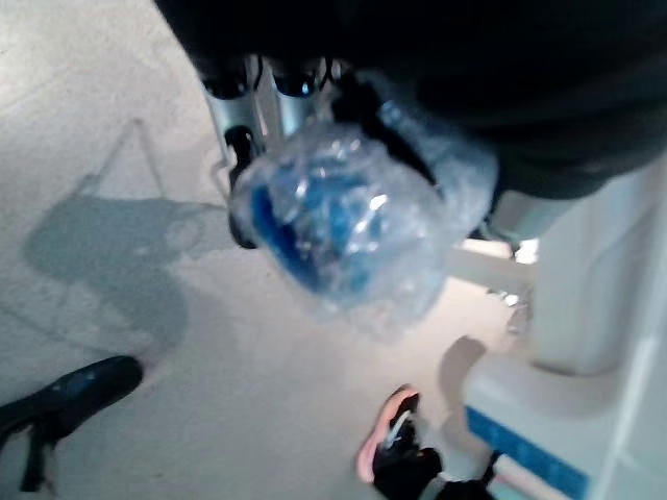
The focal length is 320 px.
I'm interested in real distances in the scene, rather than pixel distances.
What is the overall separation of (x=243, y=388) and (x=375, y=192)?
0.655m

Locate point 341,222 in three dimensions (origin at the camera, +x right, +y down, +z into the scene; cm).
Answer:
(0.0, -1.0, 7.3)

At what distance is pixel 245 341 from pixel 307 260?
1.915 ft

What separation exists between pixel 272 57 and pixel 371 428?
102.8 centimetres

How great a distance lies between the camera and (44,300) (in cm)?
42.6

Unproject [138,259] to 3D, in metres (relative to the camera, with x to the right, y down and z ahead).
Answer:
(-0.296, -0.012, 0.480)

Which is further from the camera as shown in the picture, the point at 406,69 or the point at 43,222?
the point at 43,222

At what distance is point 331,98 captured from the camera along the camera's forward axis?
8.5cm

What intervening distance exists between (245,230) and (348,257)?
4.4cm

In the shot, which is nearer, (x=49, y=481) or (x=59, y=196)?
(x=49, y=481)

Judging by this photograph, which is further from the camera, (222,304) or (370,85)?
(222,304)

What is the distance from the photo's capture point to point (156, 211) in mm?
477

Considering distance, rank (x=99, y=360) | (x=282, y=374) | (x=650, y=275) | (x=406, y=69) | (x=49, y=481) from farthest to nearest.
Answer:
1. (x=282, y=374)
2. (x=99, y=360)
3. (x=49, y=481)
4. (x=650, y=275)
5. (x=406, y=69)

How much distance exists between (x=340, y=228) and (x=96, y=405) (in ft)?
1.824

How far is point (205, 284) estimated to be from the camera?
55.0 centimetres

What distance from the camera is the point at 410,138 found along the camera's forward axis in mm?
78

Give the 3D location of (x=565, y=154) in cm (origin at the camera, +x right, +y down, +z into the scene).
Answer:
(4.4, -2.2, 6.4)

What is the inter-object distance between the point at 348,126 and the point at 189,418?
2.136 ft

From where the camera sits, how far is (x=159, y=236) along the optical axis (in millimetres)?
488

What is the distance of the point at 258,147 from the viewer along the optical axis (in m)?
0.131

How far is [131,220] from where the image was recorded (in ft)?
1.514

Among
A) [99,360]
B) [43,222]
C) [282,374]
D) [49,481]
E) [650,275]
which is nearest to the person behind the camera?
[650,275]

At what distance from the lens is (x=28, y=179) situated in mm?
388
